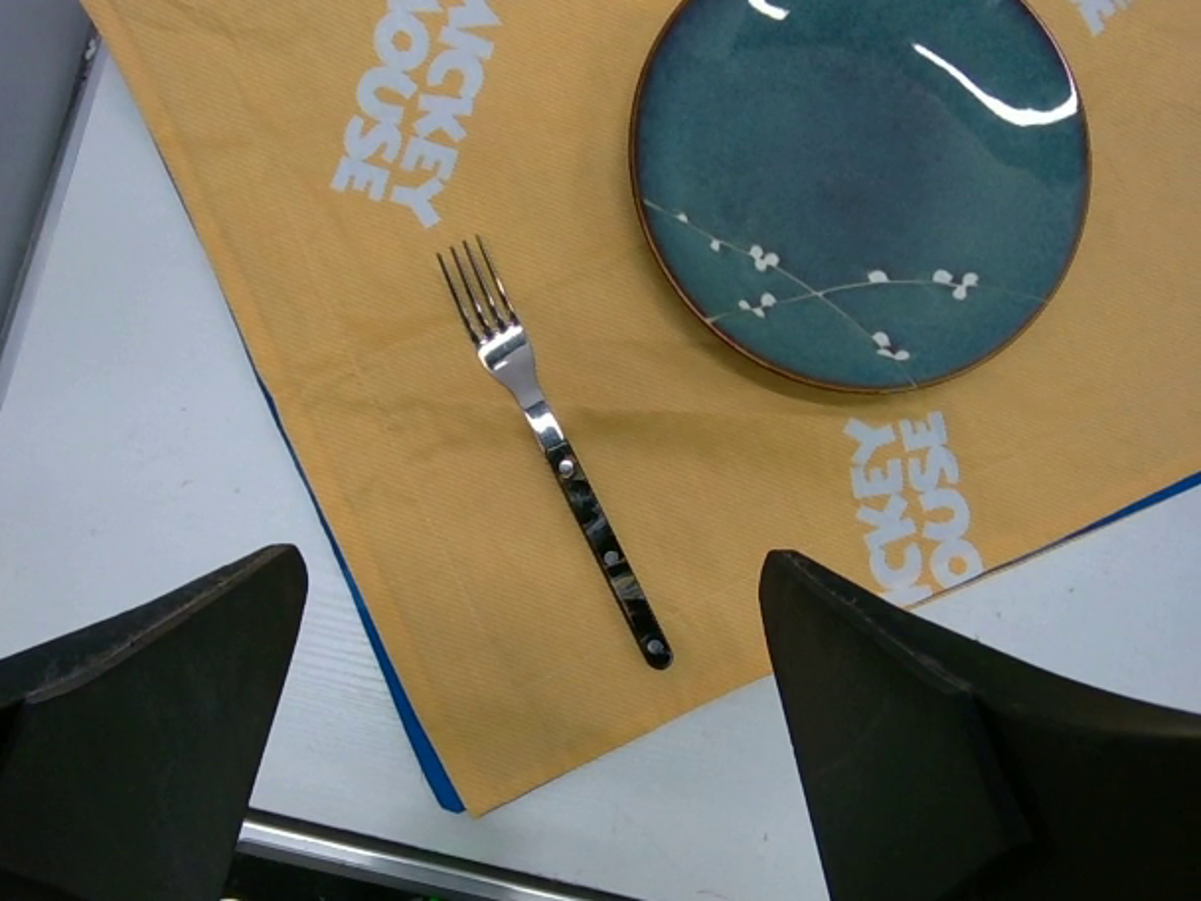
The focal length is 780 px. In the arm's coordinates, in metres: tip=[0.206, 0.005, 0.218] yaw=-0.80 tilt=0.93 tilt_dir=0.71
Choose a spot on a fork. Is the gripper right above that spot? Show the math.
Fork: pixel (554, 463)
Where the gripper would land: (514, 531)
Gap right in the picture ≈ 0.018 m
Gap up in the picture ≈ 0.031 m
Picture right, in the arm's axes = (cos(yaw), sin(yaw)) = (cos(-0.80), sin(-0.80)) = (0.697, -0.717)
Picture up, in the arm's axes = (-sin(yaw), cos(yaw)) = (0.717, 0.697)
Move = gap right * picture right + gap up * picture up = 0.018 * (0.697, -0.717) + 0.031 * (0.717, 0.697) = (0.035, 0.009) m
Target = tip + move = (0.206, 0.005) + (0.035, 0.009) = (0.241, 0.014) m
Length of the move = sqrt(0.035^2 + 0.009^2) = 0.036 m
Lined up (within 0.02 m)? 0.036 >= 0.02, so no
